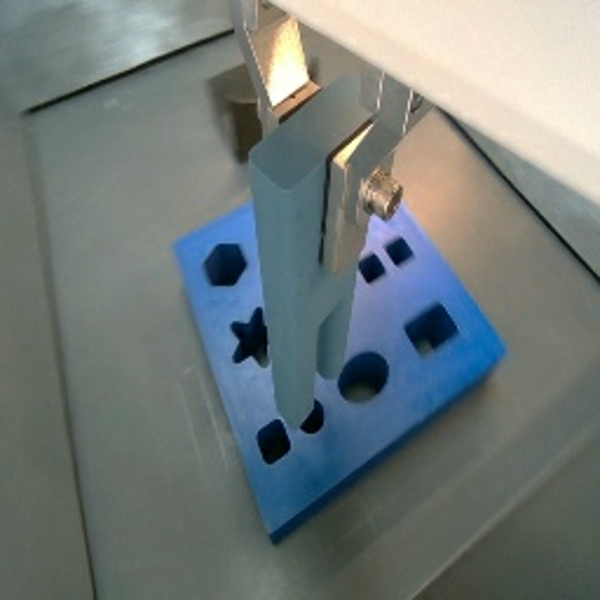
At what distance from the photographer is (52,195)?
47.2cm

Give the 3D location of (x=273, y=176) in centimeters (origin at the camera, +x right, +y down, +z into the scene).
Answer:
(-0.6, -3.1, 12.0)

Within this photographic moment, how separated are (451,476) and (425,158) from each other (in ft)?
1.00

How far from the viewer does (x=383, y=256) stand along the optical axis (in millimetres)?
354

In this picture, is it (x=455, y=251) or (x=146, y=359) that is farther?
(x=455, y=251)

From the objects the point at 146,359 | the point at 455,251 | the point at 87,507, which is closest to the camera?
the point at 87,507

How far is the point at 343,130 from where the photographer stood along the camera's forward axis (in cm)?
12.5

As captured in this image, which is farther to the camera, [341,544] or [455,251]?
[455,251]

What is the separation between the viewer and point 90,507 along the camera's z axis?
315mm

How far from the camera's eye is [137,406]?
13.82 inches

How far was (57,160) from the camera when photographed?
499mm

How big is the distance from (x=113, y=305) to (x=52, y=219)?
0.14 m

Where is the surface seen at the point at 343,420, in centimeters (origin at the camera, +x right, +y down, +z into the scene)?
(4.0, 7.0, 29.0)

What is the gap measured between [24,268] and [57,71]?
0.934 feet

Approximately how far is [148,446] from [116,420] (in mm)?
40

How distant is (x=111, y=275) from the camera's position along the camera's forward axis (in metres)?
0.42

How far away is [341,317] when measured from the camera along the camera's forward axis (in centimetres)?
20.9

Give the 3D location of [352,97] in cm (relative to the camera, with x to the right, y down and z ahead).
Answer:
(2.2, -5.7, 13.4)

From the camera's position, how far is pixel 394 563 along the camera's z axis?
0.29 meters

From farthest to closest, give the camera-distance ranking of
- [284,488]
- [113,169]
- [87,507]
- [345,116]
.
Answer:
[113,169], [87,507], [284,488], [345,116]

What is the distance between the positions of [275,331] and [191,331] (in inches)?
8.96

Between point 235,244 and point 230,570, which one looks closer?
point 230,570

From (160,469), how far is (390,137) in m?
0.30
